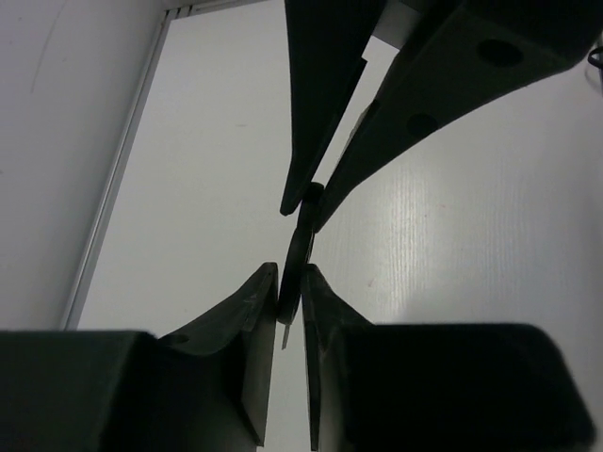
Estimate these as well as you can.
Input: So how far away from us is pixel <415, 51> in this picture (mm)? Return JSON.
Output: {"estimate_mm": 81}
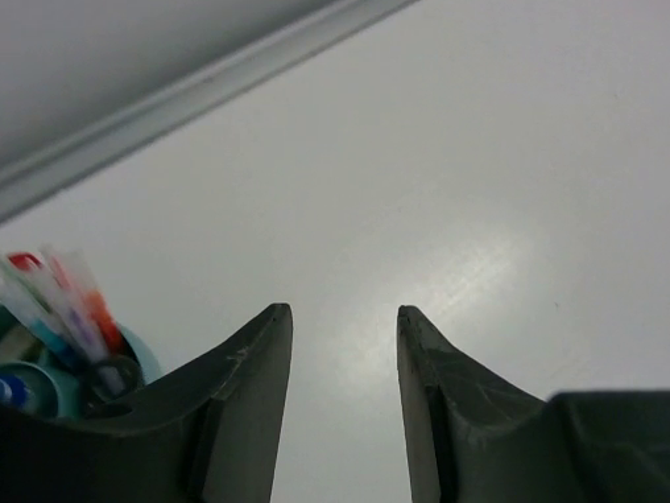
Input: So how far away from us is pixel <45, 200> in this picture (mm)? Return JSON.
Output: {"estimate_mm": 463}
